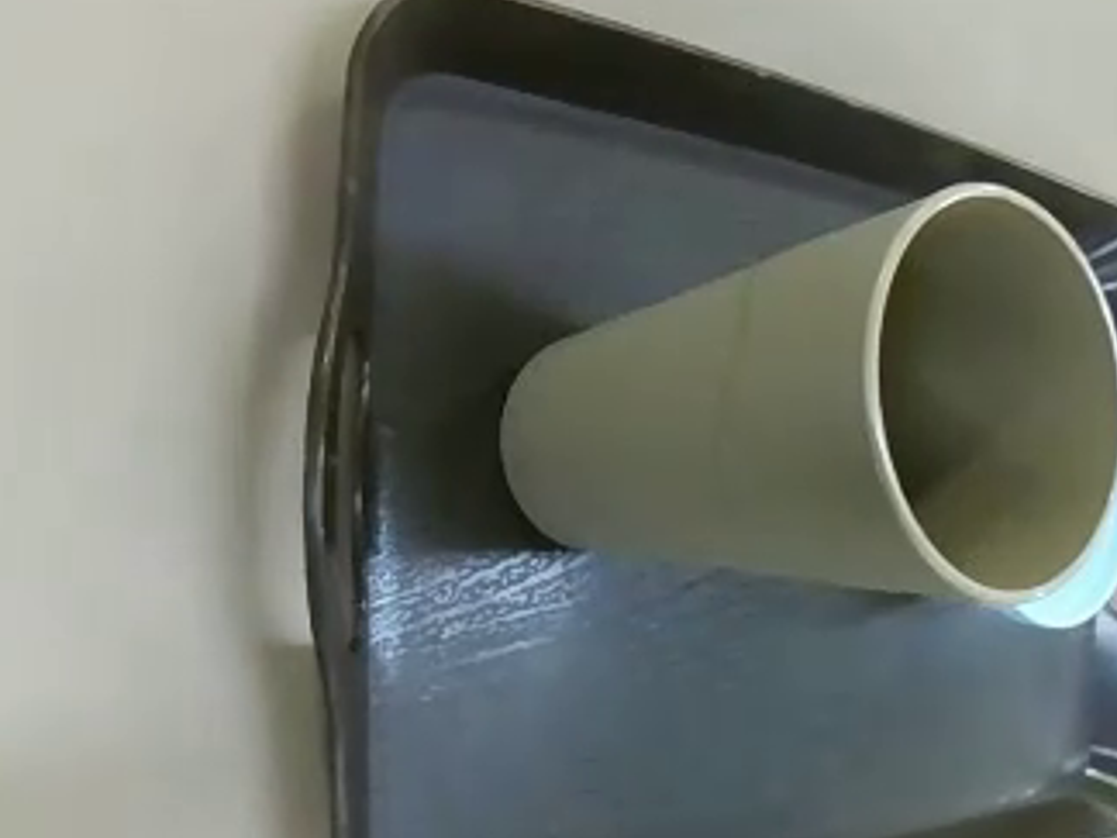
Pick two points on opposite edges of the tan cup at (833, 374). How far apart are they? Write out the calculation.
Physical size: about 7.7 cm
Opposite edges: (801, 581), (858, 224)
Size in the image = sqrt((858 - 801)^2 + (581 - 224)^2) = 362 px
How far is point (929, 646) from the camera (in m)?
0.478
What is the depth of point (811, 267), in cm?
24.5
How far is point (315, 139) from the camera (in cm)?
32.5
